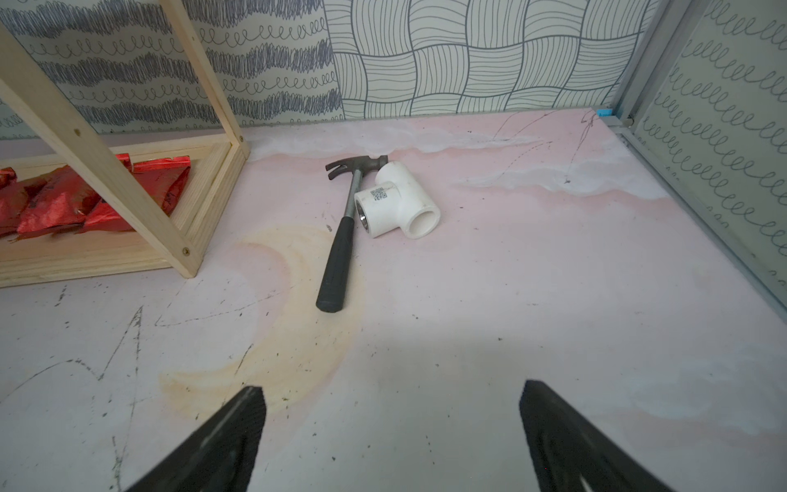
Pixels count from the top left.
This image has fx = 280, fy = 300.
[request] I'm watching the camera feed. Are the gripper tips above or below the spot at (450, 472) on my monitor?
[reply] In the shot, the gripper tips are above the spot at (450, 472).
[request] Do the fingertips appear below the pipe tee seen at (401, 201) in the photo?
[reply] Yes.
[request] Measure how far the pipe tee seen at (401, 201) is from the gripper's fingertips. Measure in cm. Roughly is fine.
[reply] 15 centimeters from the fingertips.
